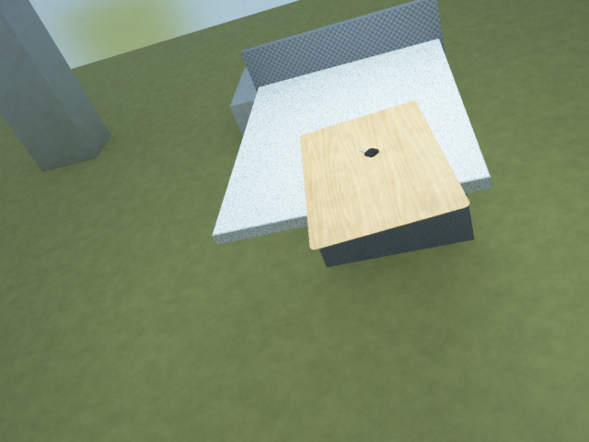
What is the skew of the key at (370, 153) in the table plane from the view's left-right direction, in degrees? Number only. 46
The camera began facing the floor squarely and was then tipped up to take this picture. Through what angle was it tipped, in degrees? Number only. 55
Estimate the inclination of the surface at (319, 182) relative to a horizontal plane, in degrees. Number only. 0
